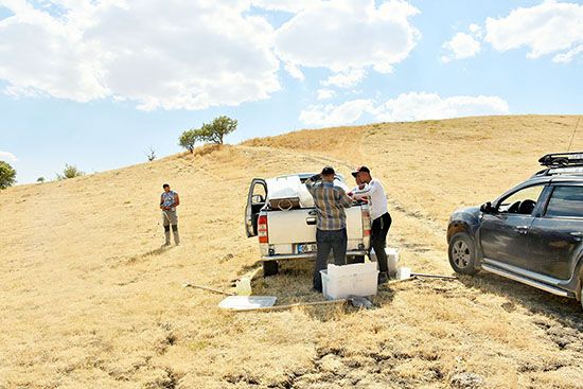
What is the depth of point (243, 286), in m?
7.465
